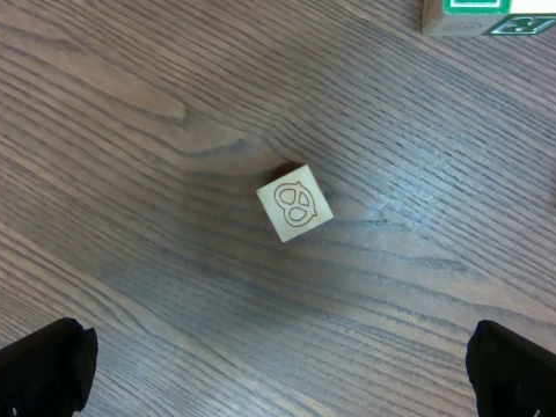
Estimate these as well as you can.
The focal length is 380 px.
> Along the viewing direction, how far away is pixel (541, 327), in millimeters?
It's about 220 millimetres away.
> Quick one: how much further out is pixel (161, 258) than pixel (551, 396), in millimeters?
Estimated 162 millimetres.
> quick q: pixel (146, 75) under 400 millimetres from the cam? Yes or no?
yes
> Is distance camera to pixel (507, 153) smaller than 110 millimetres? Yes or no?
no
> Less than 400 millimetres from the camera: is that where pixel (428, 61) is? Yes or no?
yes
> Let me check the distance from pixel (541, 327) to pixel (146, 75). (Unit: millimeters)
Around 273 millimetres, point to point.
